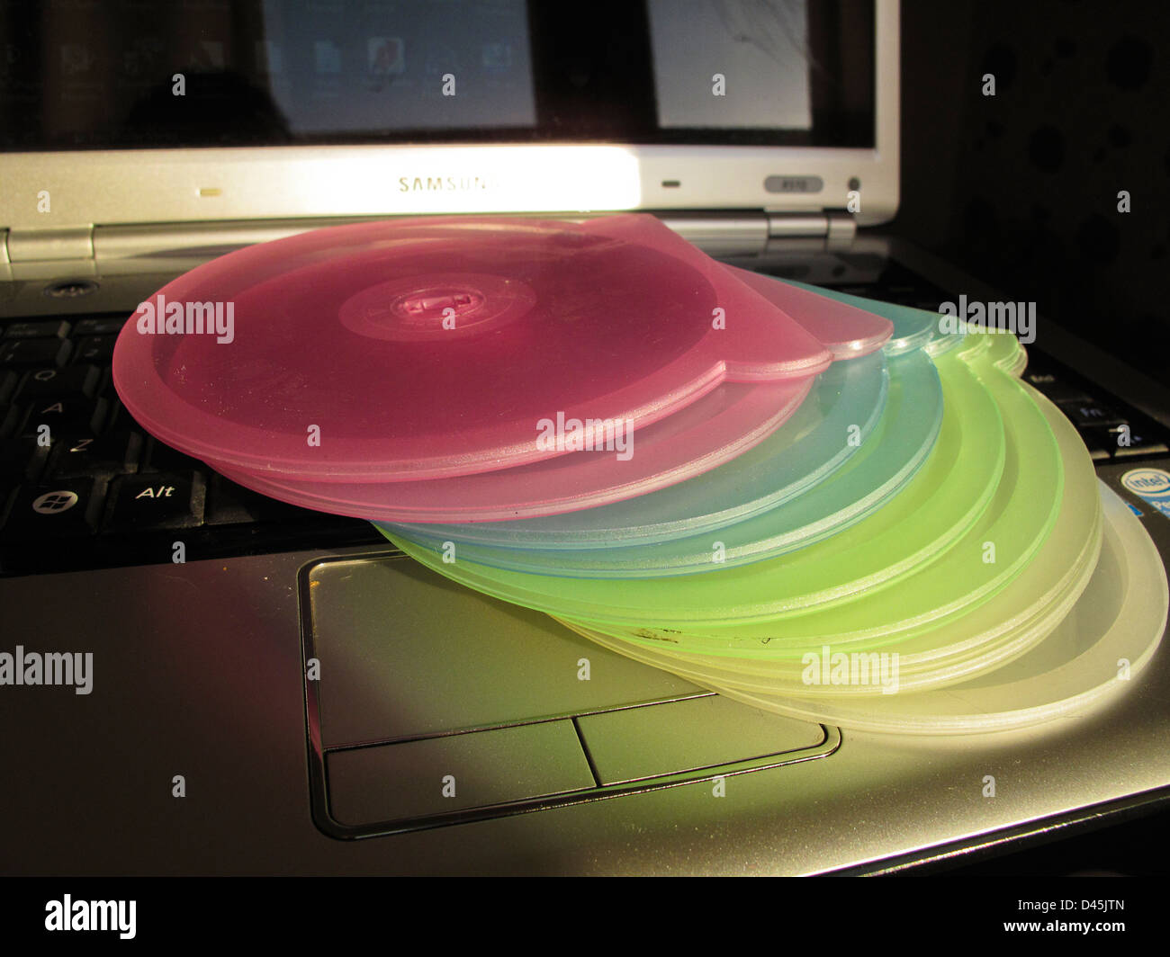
<question>If you measured the circular disc at pixel x=441, y=343 with a tape, what would you get along its longest side? A rough figure will do.</question>
<answer>12 centimetres</answer>
<question>What depth does the camera see the a key at pixel x=157, y=501 at? A rough figure will do.</question>
<answer>22 centimetres</answer>
